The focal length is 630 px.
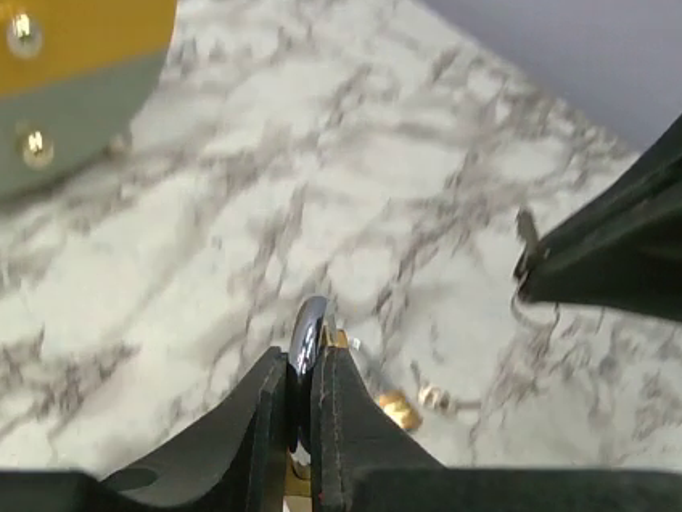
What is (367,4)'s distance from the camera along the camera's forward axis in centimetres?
75.3

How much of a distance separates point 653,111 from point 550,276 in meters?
0.585

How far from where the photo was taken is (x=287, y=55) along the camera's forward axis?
25.09 inches

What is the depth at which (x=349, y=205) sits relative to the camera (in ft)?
1.695

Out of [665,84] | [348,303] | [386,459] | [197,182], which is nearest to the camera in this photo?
[386,459]

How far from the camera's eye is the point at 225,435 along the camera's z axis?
89mm

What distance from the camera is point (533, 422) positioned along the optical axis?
16.65 inches

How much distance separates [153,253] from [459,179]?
0.283 meters

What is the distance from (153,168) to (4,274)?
14.0 centimetres

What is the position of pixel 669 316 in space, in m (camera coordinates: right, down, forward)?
(0.114, 0.021, 0.218)

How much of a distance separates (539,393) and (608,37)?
44.8cm

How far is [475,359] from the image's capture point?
445mm

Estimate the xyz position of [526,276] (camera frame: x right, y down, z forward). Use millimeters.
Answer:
(61, 7, 209)

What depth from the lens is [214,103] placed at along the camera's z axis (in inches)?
21.98

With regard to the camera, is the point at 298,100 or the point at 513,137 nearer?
the point at 298,100

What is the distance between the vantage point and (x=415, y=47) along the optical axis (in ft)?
2.345

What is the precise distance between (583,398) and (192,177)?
0.334 meters

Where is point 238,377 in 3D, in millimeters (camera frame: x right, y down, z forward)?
(-64, 75, 389)

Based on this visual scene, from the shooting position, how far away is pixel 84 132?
42.5 centimetres

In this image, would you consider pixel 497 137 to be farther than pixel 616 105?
No

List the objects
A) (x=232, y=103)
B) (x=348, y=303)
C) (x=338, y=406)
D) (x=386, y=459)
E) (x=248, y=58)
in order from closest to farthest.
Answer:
(x=386, y=459)
(x=338, y=406)
(x=348, y=303)
(x=232, y=103)
(x=248, y=58)

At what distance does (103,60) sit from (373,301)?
0.787 ft
